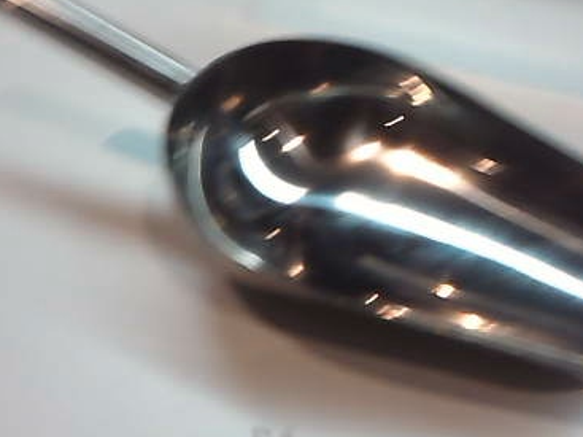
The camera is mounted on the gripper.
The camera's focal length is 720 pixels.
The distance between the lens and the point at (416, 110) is 0.259 m.
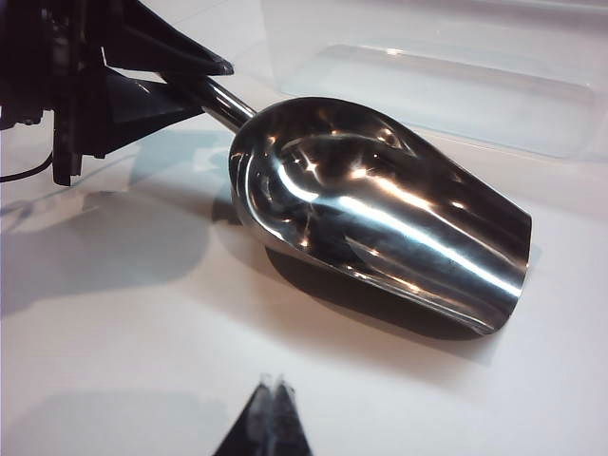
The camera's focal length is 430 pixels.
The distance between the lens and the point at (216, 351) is 0.210 m.
